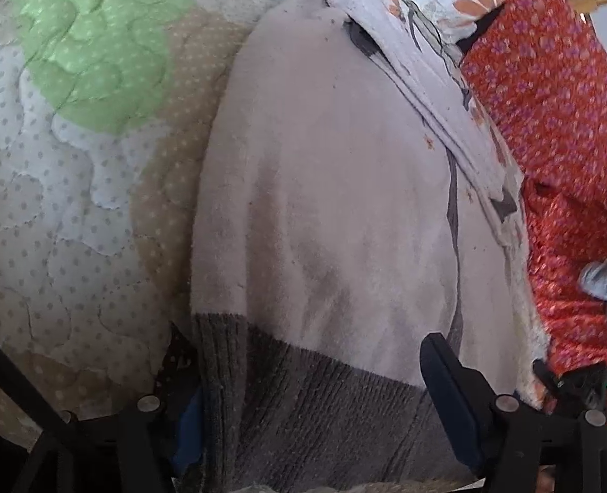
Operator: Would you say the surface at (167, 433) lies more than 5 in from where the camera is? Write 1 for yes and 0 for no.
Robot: 0
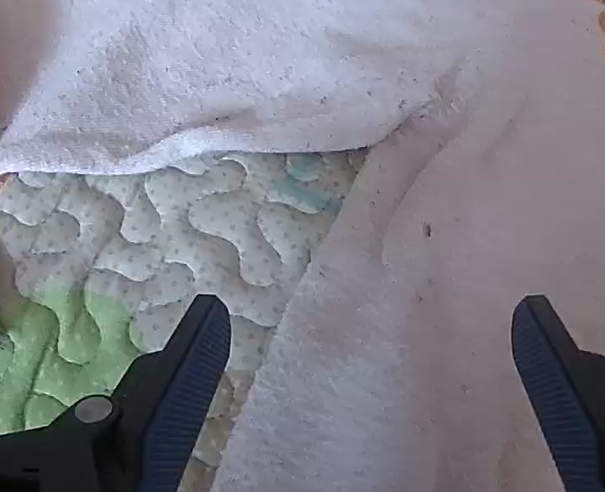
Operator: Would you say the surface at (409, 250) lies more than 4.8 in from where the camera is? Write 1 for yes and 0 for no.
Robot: 1
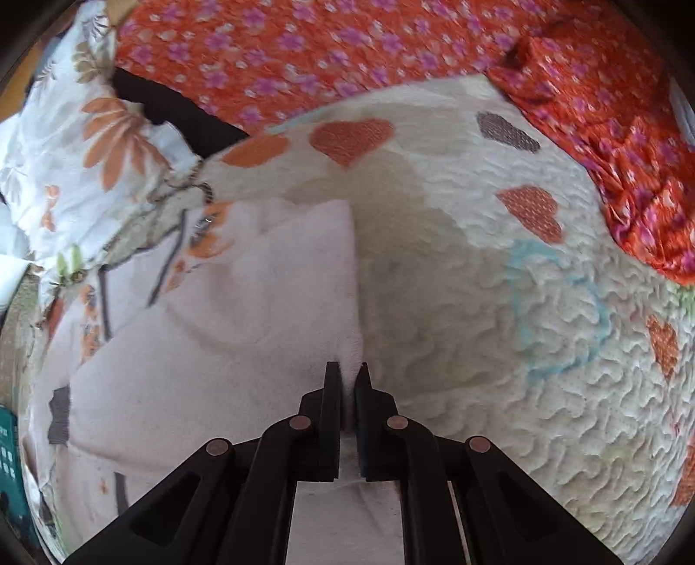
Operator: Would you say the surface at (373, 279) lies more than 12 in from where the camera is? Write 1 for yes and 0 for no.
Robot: 0
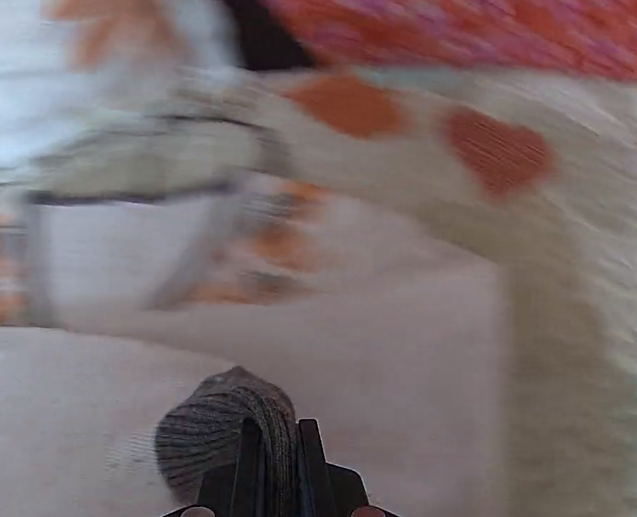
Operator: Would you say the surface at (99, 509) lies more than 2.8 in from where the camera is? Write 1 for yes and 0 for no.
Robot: 1
